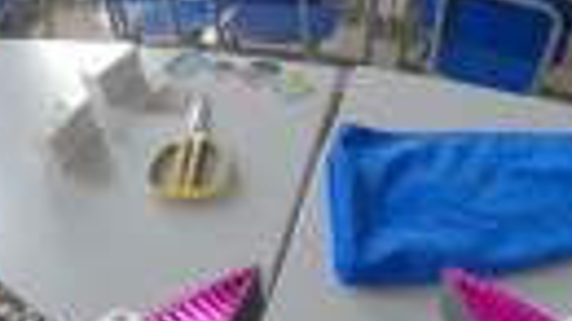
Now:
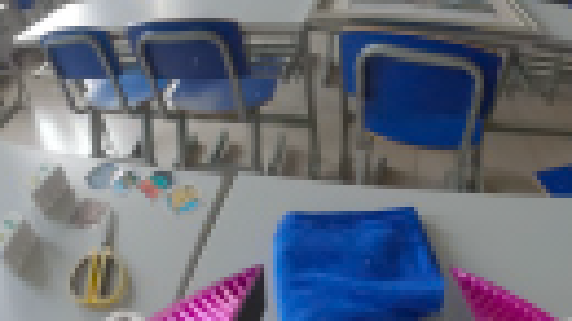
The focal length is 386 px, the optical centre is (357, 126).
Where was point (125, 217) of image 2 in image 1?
[221, 104]
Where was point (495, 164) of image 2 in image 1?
hidden
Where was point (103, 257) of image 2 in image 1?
[196, 142]
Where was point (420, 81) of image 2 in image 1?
[500, 21]
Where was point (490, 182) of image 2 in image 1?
hidden
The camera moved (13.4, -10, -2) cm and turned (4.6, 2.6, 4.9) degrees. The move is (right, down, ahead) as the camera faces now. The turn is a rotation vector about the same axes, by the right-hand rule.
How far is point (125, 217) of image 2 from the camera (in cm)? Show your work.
Same point in image 1: (221, 104)
Lens distortion: too large to triangulate
Estimated depth ≈ 43.3 cm
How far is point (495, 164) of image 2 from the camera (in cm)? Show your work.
Same point in image 1: hidden, so can't triangulate
Estimated depth ≈ 179.3 cm
